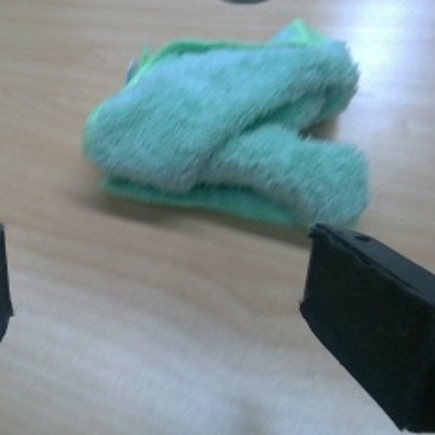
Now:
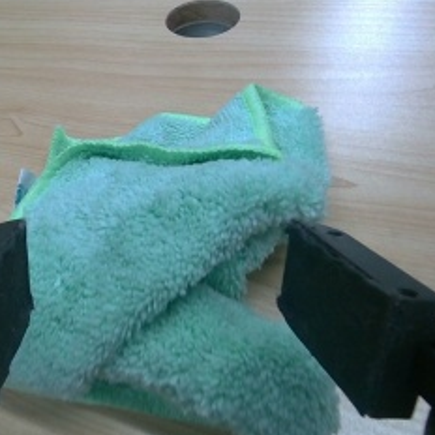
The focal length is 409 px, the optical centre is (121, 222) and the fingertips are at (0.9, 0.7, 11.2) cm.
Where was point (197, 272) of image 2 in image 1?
[276, 99]
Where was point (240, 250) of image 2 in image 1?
[300, 99]
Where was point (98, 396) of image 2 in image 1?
[197, 196]
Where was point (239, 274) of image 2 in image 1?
[296, 123]
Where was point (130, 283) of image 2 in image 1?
[231, 105]
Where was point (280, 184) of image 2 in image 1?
[329, 53]
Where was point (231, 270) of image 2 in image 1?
[292, 117]
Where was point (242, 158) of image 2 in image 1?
[297, 47]
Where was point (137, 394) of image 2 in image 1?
[228, 187]
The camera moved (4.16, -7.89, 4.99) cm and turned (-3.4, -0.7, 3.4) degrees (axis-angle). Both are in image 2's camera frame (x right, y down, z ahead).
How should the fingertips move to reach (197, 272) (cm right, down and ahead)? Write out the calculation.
Match in image 1: (276, 99)
Lens distortion: small
With the camera's turn undone = (276, 99) rotated by (3.4, 0.7, -3.4) degrees = (277, 62)
Shift in y = 62 - 272 = -210 px
Pixels from centre = 62 - 222 = -160 px
Depth = (focal length * move down - pixels from centre * move ahead) / shift = (409 * (-7.89) - (-160) * 4.99) / (-210) = (-3227.01 - (-798.4)) / (-210) = -2428.61 / (-210) = 11.6 cm
Right of the camera = (x - centre x) * depth / focal length = (197 - 121) * 11.6 / 409 = 2.2 cm
Down from the camera = (y - centre y) * depth / focal length = (272 - 222) * 11.6 / 409 = 1.4 cm
Offset = (right, down, depth) - fingertips = (2.2, 1.4, 11.6) - (0.9, 0.7, 11.2) = (1.3, 0.7, 0.4) cm
Would closing now pinch that exact spot? yes
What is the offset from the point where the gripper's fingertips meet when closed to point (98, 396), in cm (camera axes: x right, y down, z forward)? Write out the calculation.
Match in image 1: (197, 196)
Lens distortion: small
With the camera's turn undone = (197, 196) rotated by (3.4, 0.7, -3.4) degrees = (200, 167)
Shift in y = 167 - 396 = -229 px
Pixels from centre = 167 - 222 = -55 px
Depth = (focal length * move down - pixels from centre * move ahead) / shift = (409 * (-7.89) - (-55) * 4.99) / (-229) = (-3227.01 - (-274.45)) / (-229) = -2952.56 / (-229) = 12.9 cm
Right of the camera = (x - centre x) * depth / focal length = (98 - 121) * 12.9 / 409 = -0.7 cm
Down from the camera = (y - centre y) * depth / focal length = (396 - 222) * 12.9 / 409 = 5.5 cm
Offset = (right, down, depth) - fingertips = (-0.7, 5.5, 12.9) - (0.9, 0.7, 11.2) = (-1.6, 4.8, 1.7) cm
Would closing now pinch that exact spot? no
